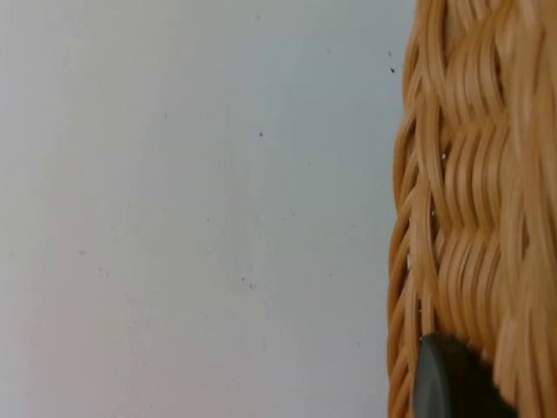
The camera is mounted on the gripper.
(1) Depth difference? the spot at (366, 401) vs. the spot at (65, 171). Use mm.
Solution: around 53 mm
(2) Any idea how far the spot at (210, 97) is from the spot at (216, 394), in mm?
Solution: around 154 mm
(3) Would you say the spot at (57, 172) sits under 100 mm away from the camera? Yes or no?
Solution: no
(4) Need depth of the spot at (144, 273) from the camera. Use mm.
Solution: around 264 mm
